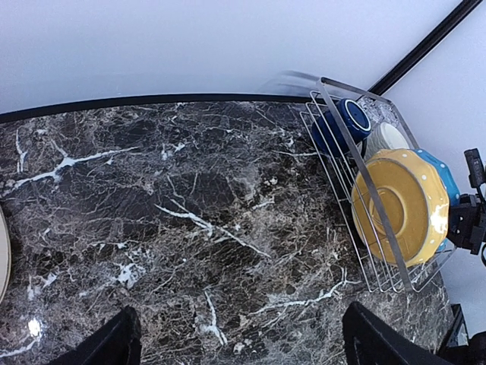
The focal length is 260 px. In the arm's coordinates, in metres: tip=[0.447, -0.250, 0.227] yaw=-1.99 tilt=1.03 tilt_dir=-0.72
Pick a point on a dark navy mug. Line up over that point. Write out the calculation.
Dark navy mug: pixel (358, 125)
Where the gripper would land: (159, 320)
Offset right in the image ≈ 0.277 m
Offset up in the image ≈ 0.297 m
Image right, in the arm's axes = (cos(yaw), sin(yaw)) = (cos(-1.99), sin(-1.99)) = (-0.407, -0.913)
Image up, in the arm's axes = (-sin(yaw), cos(yaw)) = (0.913, -0.407)
Move = offset right × image right + offset up × image up = 0.277 × (-0.407, -0.913) + 0.297 × (0.913, -0.407) = (0.158, -0.374) m
New position = tip + move = (0.447, -0.250) + (0.158, -0.374) = (0.605, -0.624) m
Distance to move = √(0.158² + (-0.374)²) = 0.406 m
Lined up already (within 0.02 m)? 0.406 ≥ 0.02, so no
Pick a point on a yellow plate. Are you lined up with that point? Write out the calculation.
Yellow plate: pixel (412, 193)
Where the gripper would land: (159, 320)
Offset right in the image ≈ 0.286 m
Offset up in the image ≈ 0.139 m
Image right, in the arm's axes = (cos(yaw), sin(yaw)) = (cos(-1.99), sin(-1.99)) = (-0.407, -0.913)
Image up, in the arm's axes = (-sin(yaw), cos(yaw)) = (0.913, -0.407)
Move = offset right × image right + offset up × image up = 0.286 × (-0.407, -0.913) + 0.139 × (0.913, -0.407) = (0.011, -0.318) m
New position = tip + move = (0.447, -0.250) + (0.011, -0.318) = (0.458, -0.568) m
Distance to move = √(0.011² + (-0.318)²) = 0.318 m
Lined up (within 0.02 m)? 0.318 ≥ 0.02, so no
